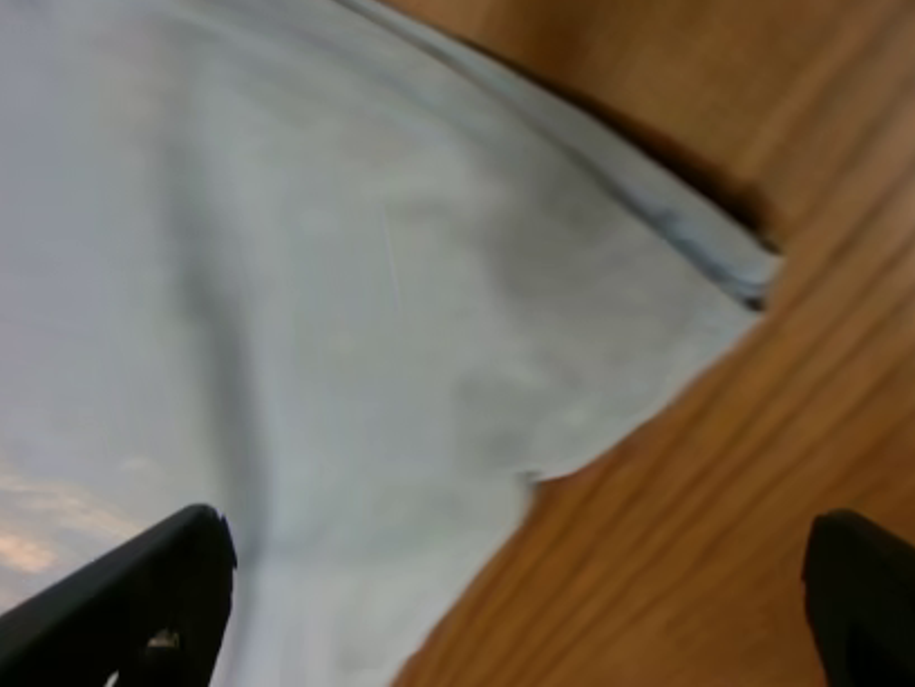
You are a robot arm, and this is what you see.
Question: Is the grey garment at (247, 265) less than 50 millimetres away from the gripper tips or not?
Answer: no

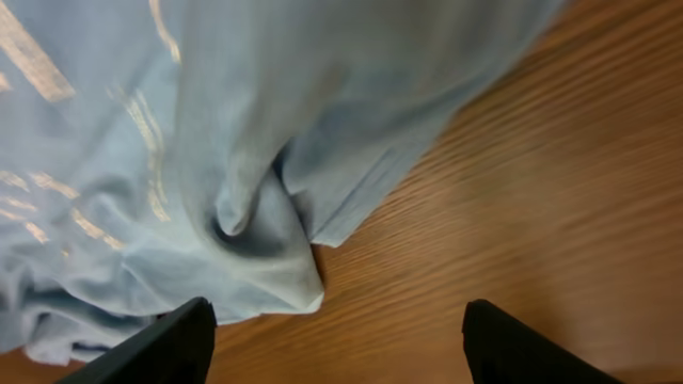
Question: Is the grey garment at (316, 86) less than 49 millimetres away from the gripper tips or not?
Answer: no

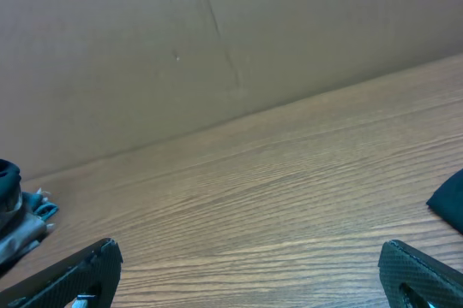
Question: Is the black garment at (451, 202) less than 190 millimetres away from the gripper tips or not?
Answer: no

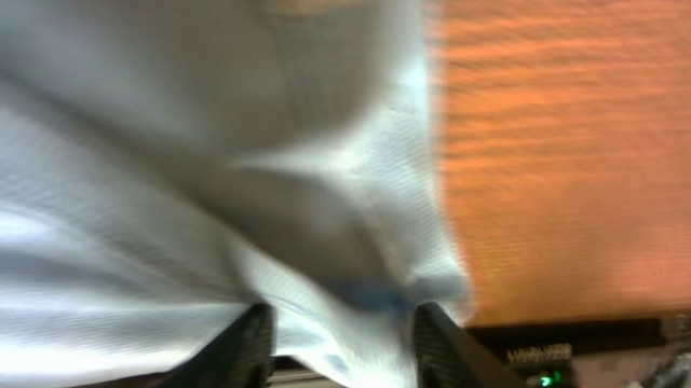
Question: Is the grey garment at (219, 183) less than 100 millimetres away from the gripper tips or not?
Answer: yes

